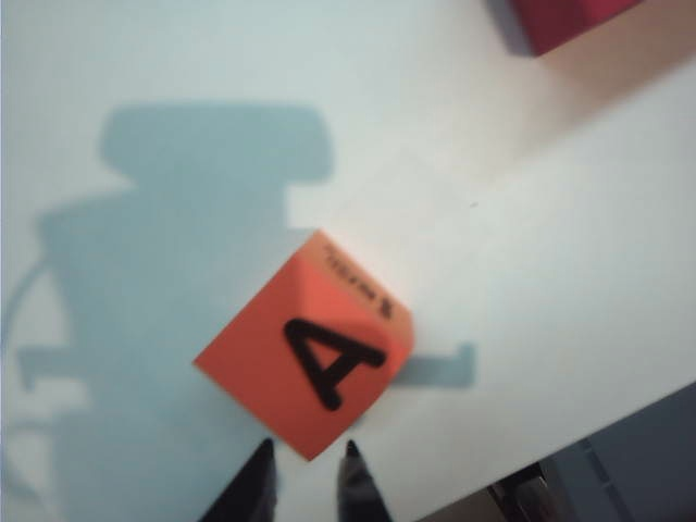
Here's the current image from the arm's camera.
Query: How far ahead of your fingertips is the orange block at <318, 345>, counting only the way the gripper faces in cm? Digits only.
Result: 5.8
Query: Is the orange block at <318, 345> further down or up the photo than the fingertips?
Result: up
